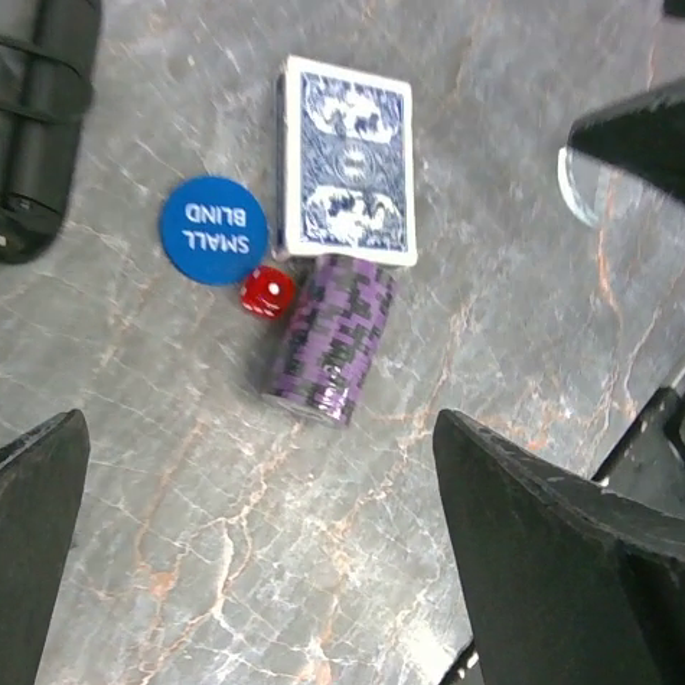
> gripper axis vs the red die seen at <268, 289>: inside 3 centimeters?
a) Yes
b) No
b
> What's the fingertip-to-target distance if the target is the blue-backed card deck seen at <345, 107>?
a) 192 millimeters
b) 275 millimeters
a
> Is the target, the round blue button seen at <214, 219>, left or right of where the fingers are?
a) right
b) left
b
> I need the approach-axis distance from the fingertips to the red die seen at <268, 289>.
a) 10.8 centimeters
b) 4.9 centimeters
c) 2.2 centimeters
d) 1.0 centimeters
a
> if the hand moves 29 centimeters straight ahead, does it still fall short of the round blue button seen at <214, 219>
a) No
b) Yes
a
